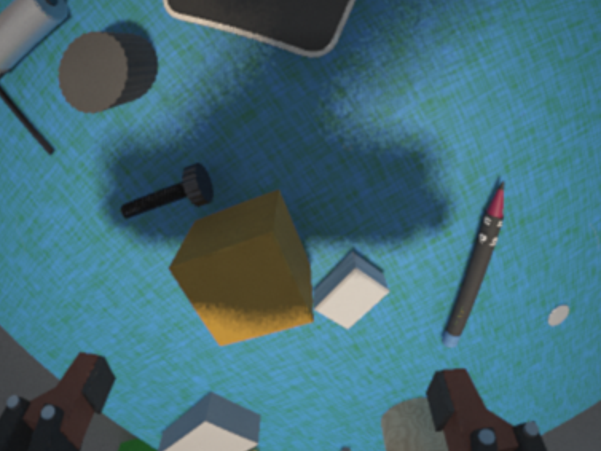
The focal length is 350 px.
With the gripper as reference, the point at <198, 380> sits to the left.
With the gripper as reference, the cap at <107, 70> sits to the left.
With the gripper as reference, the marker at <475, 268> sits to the right.
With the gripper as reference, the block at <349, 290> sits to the right.
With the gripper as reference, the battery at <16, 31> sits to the left.
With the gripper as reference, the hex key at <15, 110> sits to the left.
